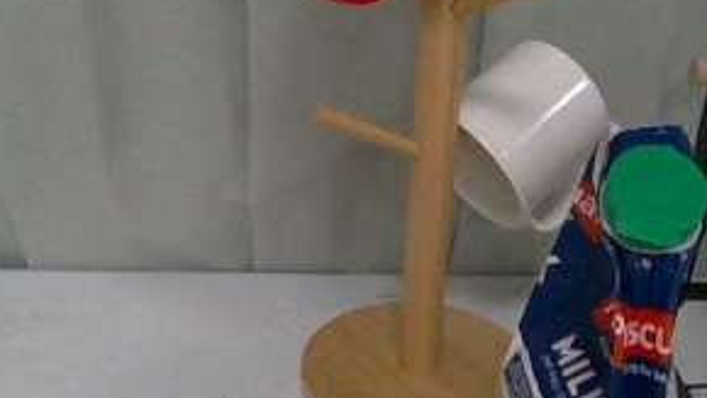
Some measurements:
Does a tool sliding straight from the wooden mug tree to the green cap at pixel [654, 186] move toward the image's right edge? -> Yes.
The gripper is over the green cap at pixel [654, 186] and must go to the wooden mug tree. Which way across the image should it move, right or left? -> Left.
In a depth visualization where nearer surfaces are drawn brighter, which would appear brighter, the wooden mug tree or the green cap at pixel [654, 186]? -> The green cap.
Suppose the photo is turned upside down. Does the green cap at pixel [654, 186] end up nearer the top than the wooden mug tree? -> No.
